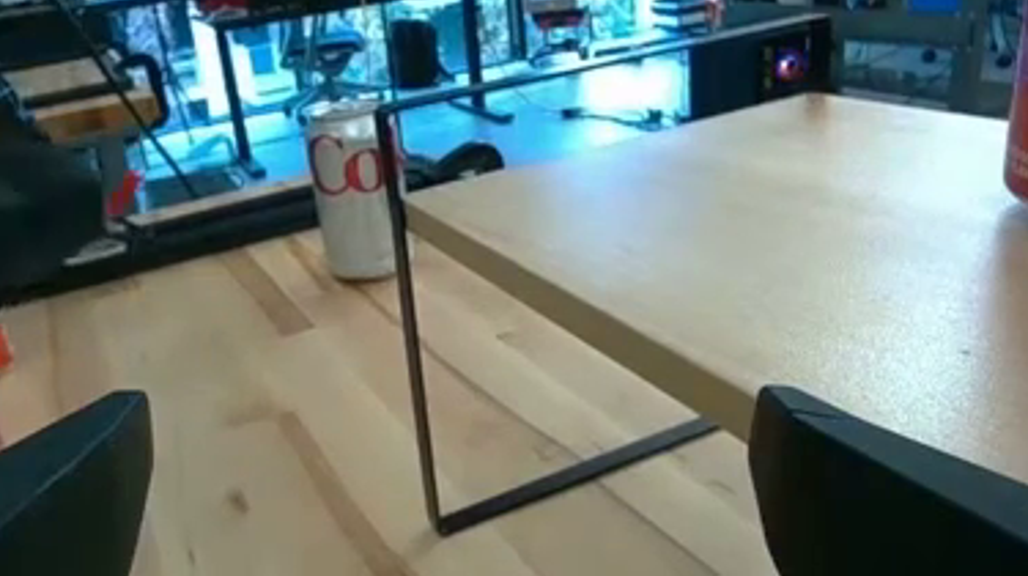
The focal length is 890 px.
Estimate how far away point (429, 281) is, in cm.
61.1
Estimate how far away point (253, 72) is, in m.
3.887
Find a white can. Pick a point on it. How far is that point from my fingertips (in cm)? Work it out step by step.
Where the fingertips would meet: pixel (476, 436), depth ~ 10.9 cm
White can: pixel (346, 168), depth ~ 64.7 cm
Forward = object depth - fingertip depth = 64.7 - 10.9 = 53.8 cm
Right of the fingertips ~ -4.2 cm
Down from the fingertips ~ -10.4 cm
Straight-line distance = sqrt(forward**2 + right**2 + down**2) = sqrt(53.8**2 + (-4.2)**2 + (-10.4)**2) = 55.0 cm
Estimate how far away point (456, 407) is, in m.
0.465
